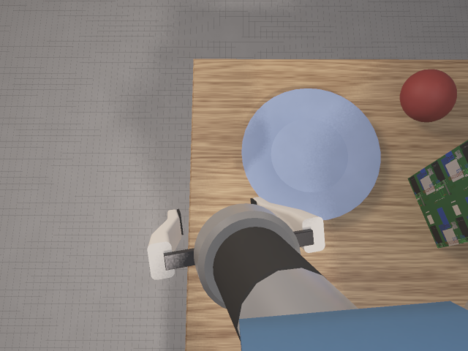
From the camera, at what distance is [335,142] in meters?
0.570

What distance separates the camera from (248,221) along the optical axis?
284 mm

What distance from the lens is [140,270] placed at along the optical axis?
3.873ft

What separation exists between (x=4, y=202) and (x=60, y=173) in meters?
0.170

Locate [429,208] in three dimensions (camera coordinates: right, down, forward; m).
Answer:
(0.237, 0.040, 0.528)

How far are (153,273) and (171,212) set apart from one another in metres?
0.102

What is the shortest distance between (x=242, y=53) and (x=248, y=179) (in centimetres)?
88.9

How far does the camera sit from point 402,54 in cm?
134.6

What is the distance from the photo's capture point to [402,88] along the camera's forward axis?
0.554 metres

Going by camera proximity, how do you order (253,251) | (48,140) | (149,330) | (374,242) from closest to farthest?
(253,251) < (374,242) < (149,330) < (48,140)

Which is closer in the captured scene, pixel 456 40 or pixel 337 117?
pixel 337 117

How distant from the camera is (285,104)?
0.574 metres

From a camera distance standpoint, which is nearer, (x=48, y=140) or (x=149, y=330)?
(x=149, y=330)

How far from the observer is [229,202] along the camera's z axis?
1.815 ft

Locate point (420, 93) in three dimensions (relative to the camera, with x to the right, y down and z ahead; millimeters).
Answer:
(226, -100, 528)

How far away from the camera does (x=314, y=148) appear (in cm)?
56.7

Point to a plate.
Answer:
(311, 153)
